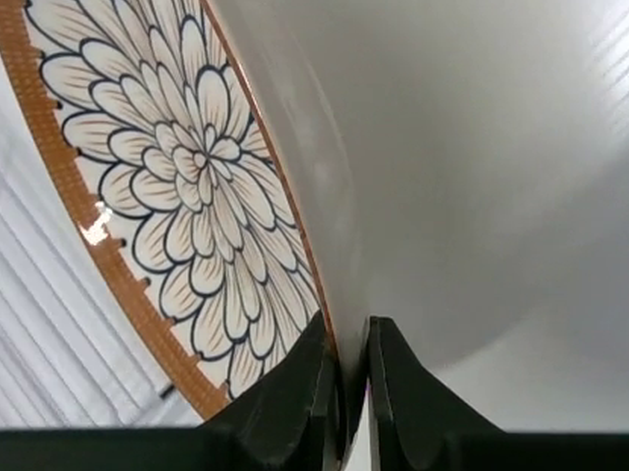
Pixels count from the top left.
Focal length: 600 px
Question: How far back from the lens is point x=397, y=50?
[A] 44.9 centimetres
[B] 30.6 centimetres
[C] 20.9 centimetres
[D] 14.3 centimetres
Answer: [C]

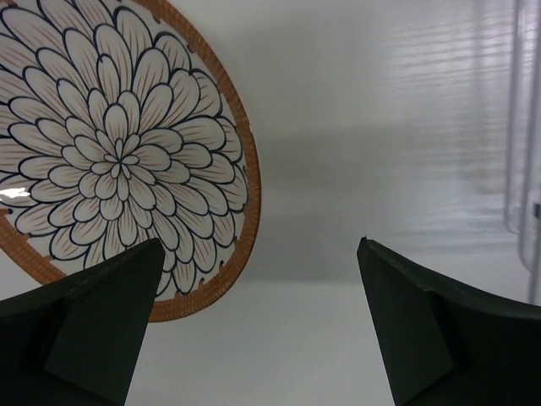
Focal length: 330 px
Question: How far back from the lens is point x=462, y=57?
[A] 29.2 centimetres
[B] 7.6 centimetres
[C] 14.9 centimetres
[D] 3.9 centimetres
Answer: [C]

